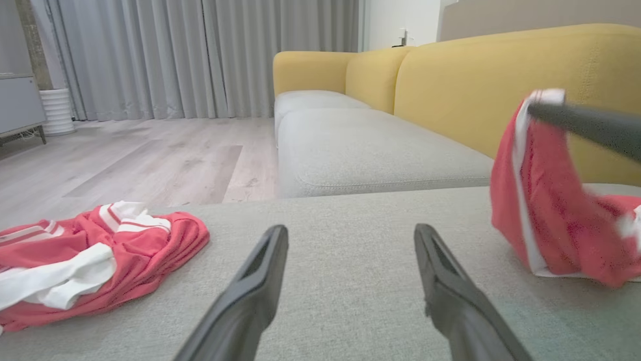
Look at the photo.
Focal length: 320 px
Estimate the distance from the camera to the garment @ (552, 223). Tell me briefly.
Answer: Estimated at 0.234 meters.
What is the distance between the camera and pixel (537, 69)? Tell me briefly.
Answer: That's 0.745 meters.
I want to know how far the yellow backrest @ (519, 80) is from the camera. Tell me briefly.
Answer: Around 0.805 meters.
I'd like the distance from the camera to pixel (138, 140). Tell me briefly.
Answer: 2.700 meters, roughly.
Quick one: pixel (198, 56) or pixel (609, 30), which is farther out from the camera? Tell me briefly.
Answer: My answer is pixel (198, 56).
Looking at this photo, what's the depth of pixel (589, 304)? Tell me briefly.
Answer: Maybe 0.238 meters.
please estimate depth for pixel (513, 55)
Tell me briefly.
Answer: Pixel (513, 55) sits about 0.844 meters away.
